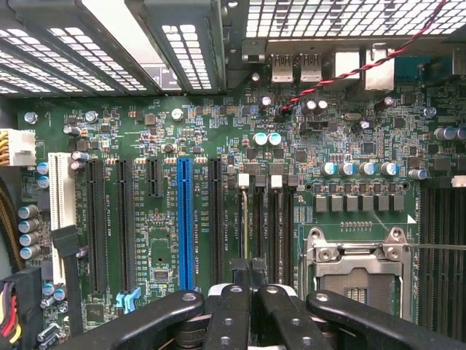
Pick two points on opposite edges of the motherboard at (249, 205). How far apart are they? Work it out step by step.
Actual size: about 27.0 cm
Edge pixels: (36, 216), (420, 198)
Apparent size = sqrt((420 - 36)^2 + (216 - 198)^2) = 384 px
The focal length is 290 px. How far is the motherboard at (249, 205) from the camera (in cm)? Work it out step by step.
Distance from the camera = focal length * actual size / apparent size = 290 * 27.0 / 384 = 20.4 cm
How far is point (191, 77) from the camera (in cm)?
16.1
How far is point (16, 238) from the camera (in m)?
0.194
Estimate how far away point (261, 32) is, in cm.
15.1
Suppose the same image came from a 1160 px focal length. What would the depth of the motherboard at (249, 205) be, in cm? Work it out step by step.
Distance from the camera = focal length * actual size / apparent size = 1160 * 27.0 / 384 = 81.6 cm
